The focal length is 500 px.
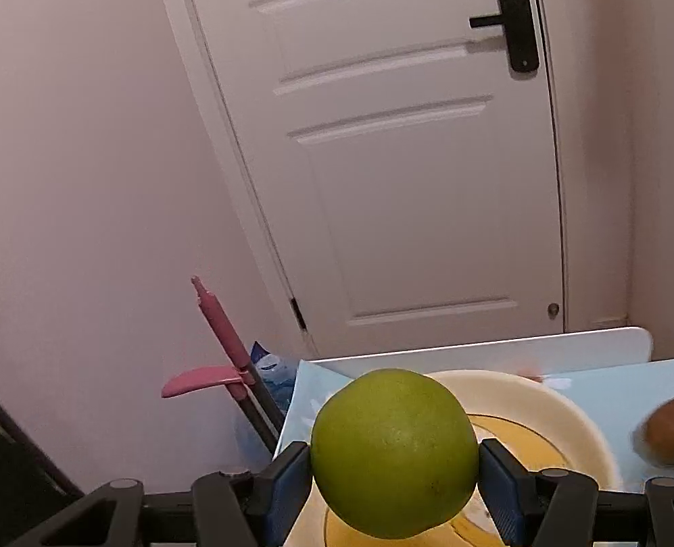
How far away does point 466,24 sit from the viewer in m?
0.997

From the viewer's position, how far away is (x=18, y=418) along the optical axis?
0.581 metres

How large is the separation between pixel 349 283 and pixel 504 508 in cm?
131.4

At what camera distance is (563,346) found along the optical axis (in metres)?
0.343

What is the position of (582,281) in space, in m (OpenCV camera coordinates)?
(0.669, 0.009, 1.271)

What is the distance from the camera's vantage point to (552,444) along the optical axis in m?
0.295

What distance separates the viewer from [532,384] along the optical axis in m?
0.315

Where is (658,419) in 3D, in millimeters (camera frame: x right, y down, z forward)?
(203, 89, 264)

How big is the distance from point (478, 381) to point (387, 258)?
3.353 feet

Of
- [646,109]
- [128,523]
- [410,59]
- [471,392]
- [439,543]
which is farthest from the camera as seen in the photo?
[410,59]

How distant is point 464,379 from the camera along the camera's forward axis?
341 mm

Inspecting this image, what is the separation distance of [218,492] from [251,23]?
1189 mm

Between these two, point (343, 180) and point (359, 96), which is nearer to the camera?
point (359, 96)

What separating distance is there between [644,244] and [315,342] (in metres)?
0.990

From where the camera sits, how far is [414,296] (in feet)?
4.597

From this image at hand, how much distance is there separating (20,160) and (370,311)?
3.403ft

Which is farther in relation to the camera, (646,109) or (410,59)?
(410,59)

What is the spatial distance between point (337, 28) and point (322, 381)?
3.077 ft

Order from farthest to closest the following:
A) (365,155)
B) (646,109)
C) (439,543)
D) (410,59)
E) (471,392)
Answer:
(365,155)
(410,59)
(646,109)
(471,392)
(439,543)

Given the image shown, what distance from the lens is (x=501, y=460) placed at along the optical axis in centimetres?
11.7

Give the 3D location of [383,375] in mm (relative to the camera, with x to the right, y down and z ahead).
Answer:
(13, 29, 144)

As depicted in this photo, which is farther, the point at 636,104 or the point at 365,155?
the point at 365,155

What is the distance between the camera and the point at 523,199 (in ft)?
3.894
